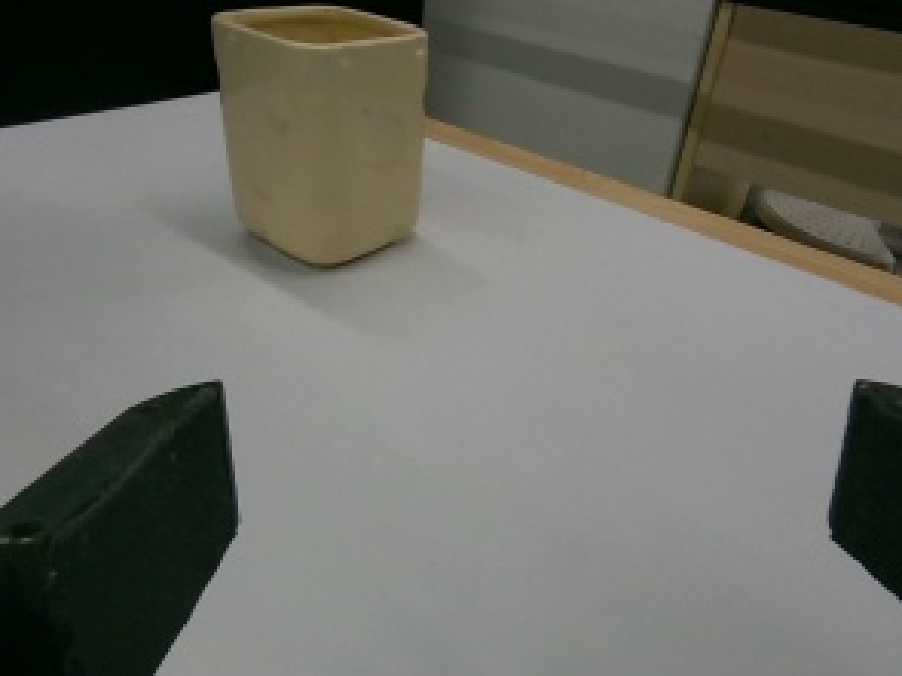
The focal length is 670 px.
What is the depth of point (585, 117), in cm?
155.3
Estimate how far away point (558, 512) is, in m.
0.227
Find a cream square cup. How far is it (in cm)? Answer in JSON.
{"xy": [322, 65], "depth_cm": 28.1}
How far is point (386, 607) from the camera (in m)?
0.192
